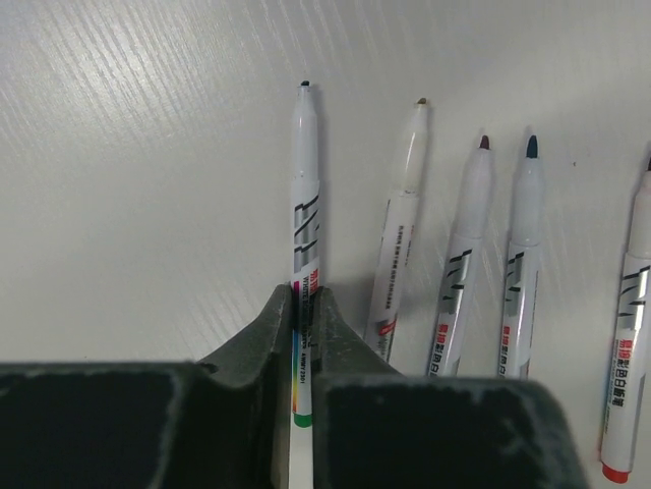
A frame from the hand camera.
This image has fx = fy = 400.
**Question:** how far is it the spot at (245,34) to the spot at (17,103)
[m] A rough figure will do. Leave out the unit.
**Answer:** 0.08

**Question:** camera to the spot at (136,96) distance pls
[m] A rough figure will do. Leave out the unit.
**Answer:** 0.13

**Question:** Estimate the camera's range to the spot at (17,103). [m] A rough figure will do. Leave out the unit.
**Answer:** 0.13

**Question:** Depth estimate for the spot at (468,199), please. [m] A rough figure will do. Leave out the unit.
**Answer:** 0.13

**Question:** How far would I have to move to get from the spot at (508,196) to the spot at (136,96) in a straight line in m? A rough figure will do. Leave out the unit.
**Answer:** 0.13

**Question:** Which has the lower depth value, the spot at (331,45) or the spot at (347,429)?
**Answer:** spot at (347,429)

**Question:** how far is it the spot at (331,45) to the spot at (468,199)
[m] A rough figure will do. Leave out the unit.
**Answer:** 0.07

